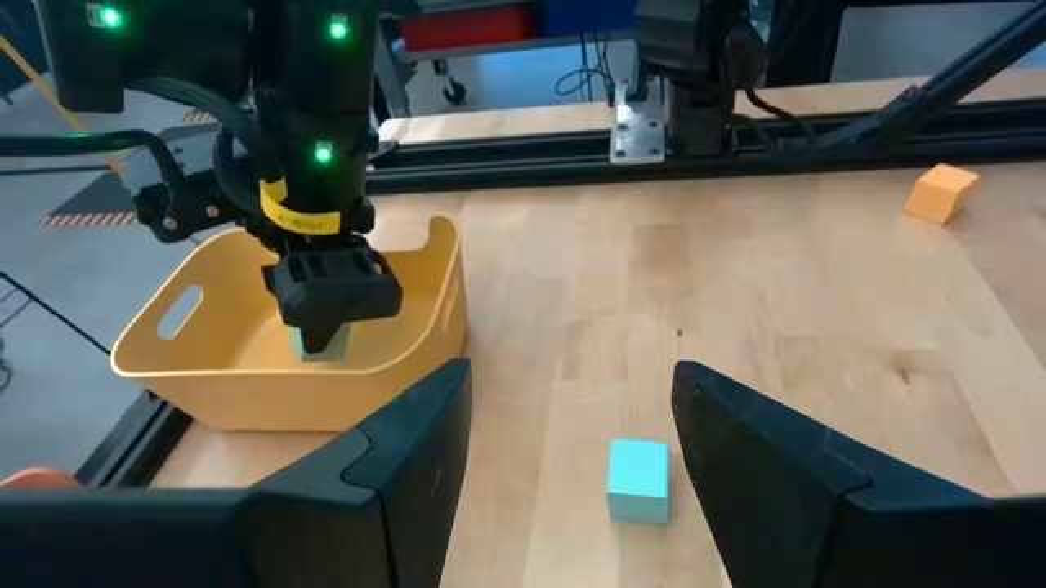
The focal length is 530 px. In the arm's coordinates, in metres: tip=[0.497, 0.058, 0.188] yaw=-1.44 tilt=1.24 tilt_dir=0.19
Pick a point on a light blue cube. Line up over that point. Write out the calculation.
Light blue cube: pixel (638, 472)
Going straight down, the gripper lands: below the image
Gap right in the image ~ 0.019 m
Gap up in the image ~ 0.077 m
Image right, in the arm's axes = (cos(yaw), sin(yaw)) = (cos(-1.44), sin(-1.44)) = (0.130, -0.991)
Image up, in the arm's axes = (-sin(yaw), cos(yaw)) = (0.991, 0.130)
Move = gap right * image right + gap up * image up = 0.019 * (0.130, -0.991) + 0.077 * (0.991, 0.130) = (0.079, -0.009) m
Goal = tip + move = (0.497, 0.058) + (0.079, -0.009) = (0.576, 0.049) m
Distance to move = sqrt(0.079**2 + (-0.009)**2) = 0.080 m
Already lined up (within 0.02 m)? 0.080 >= 0.02, so no
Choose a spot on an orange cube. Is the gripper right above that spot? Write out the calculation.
Orange cube: pixel (942, 188)
Going straight down, the gripper lands: below the image
Gap right in the image ~ 0.270 m
Gap up in the image ~ 0.275 m
Image right, in the arm's axes = (cos(yaw), sin(yaw)) = (cos(-1.44), sin(-1.44)) = (0.130, -0.991)
Image up, in the arm's axes = (-sin(yaw), cos(yaw)) = (0.991, 0.130)
Move = gap right * image right + gap up * image up = 0.270 * (0.130, -0.991) + 0.275 * (0.991, 0.130) = (0.308, -0.232) m
Goal = tip + move = (0.497, 0.058) + (0.308, -0.232) = (0.805, -0.174) m
Distance to move = sqrt(0.308**2 + (-0.232)**2) = 0.386 m
Lined up (within 0.02 m)? 0.386 >= 0.02, so no
